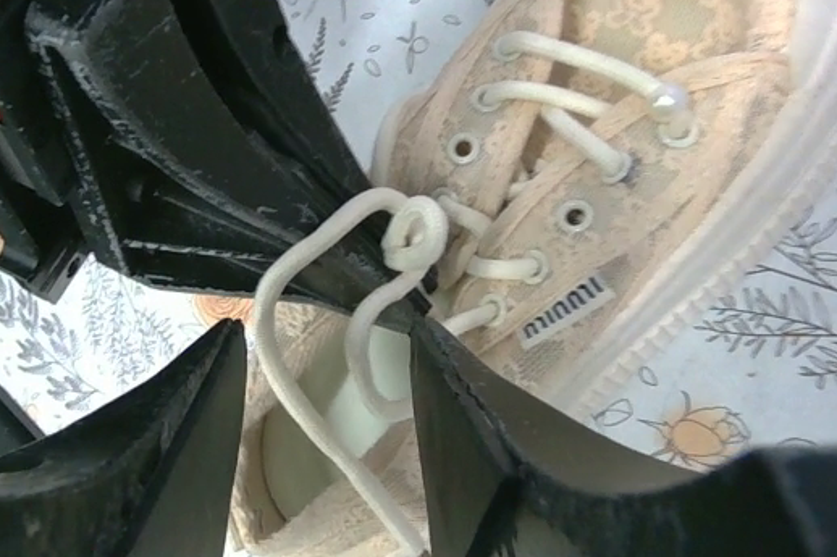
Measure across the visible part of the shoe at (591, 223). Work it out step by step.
Real span ≈ 9.4 cm
Edge pixels: (432, 88), (697, 314)
Apparent span = √((697 − 432)² + (314 − 88)²) = 348 px
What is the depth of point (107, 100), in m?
0.112
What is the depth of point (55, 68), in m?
0.110
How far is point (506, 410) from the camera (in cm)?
9.3
